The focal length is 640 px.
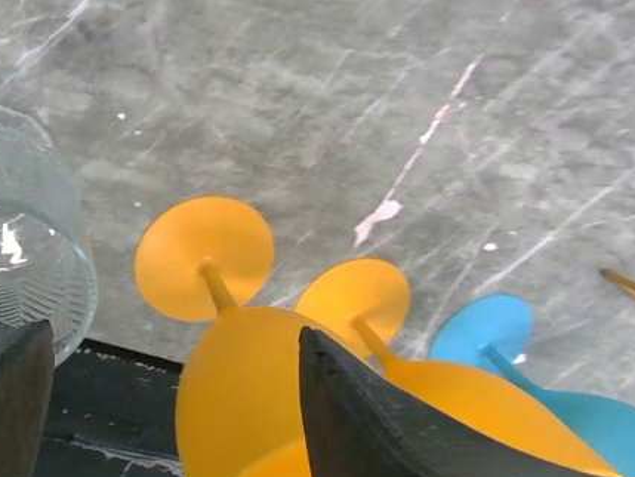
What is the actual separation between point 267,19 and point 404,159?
0.108 meters

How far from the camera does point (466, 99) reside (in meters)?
0.348

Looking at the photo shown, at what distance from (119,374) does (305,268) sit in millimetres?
120

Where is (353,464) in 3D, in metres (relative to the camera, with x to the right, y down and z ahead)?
(0.005, 0.034, 0.097)

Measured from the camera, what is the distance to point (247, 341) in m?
0.219

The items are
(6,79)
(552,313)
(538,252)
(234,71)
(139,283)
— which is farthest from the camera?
(552,313)

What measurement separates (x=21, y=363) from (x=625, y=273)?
1.434 ft

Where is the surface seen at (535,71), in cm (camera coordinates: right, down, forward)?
(10.9, -8.5, 35.7)

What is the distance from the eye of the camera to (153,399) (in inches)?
14.20

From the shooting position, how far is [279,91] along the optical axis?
304 mm

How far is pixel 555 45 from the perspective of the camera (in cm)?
35.4

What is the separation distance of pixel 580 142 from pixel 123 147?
10.16 inches

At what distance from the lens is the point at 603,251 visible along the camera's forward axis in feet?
1.463

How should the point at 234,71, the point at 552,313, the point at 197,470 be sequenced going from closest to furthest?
the point at 197,470
the point at 234,71
the point at 552,313

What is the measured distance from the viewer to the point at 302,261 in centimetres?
35.7

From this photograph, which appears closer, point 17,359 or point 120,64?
point 17,359

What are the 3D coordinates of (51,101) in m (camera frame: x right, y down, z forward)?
(-0.115, -0.059, 0.262)

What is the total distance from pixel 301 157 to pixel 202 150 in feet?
0.170

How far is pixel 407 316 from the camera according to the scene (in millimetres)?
409

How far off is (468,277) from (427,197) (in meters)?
0.070

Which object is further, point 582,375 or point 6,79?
point 582,375

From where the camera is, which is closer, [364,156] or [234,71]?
[234,71]

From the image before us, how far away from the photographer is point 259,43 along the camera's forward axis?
0.289 m
